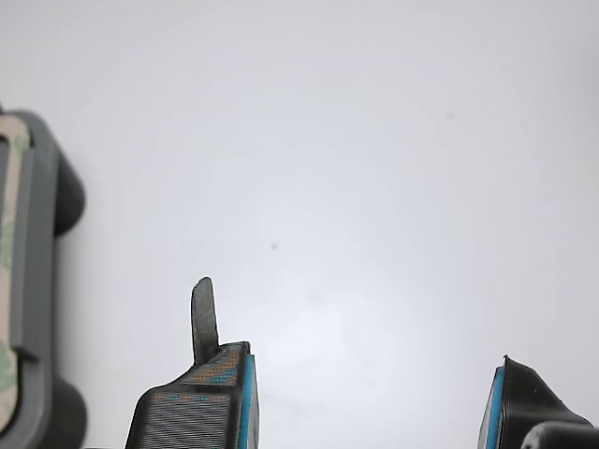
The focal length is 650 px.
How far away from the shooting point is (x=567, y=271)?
0.302 metres

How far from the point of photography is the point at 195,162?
1.108ft

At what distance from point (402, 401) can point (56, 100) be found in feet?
0.880

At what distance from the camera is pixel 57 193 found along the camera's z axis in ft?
0.966

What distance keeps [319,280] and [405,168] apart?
0.076 meters

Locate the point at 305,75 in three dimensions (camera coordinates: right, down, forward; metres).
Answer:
(-0.003, -0.094, 0.360)

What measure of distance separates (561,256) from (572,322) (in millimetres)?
35

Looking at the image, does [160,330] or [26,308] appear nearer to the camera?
[26,308]

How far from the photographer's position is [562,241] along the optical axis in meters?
0.309

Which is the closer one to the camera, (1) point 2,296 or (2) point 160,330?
(1) point 2,296

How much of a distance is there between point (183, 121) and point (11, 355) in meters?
0.171

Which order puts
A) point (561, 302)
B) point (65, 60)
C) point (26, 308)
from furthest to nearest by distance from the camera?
point (65, 60)
point (561, 302)
point (26, 308)

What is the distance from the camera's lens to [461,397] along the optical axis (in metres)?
0.278

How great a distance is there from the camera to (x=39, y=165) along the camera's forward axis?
10.32 inches

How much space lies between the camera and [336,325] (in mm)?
296

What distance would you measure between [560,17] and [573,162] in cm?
12.2

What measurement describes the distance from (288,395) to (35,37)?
30.0 cm

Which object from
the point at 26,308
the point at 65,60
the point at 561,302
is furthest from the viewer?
the point at 65,60

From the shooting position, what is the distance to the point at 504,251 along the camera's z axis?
0.308 metres

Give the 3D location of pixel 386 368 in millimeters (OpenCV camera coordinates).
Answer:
(34, 58, 286)

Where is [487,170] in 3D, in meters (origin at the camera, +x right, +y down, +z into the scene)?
(0.093, -0.036, 0.329)

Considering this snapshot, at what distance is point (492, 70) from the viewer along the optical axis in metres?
0.359

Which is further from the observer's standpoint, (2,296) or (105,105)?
(105,105)
